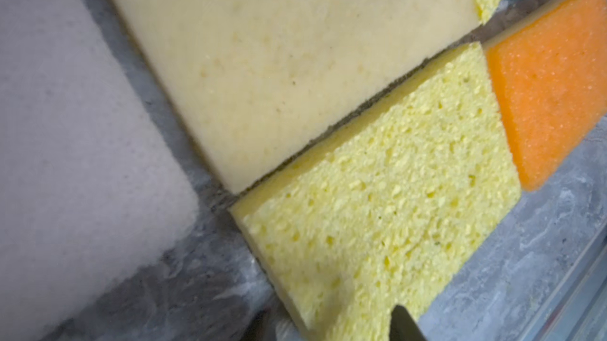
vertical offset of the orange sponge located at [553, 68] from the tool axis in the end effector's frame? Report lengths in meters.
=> Up 0.047 meters
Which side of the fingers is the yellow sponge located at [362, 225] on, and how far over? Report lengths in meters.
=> Right 0.010 meters
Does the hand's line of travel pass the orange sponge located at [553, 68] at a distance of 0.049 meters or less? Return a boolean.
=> False
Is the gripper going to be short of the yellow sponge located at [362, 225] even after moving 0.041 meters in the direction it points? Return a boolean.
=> False
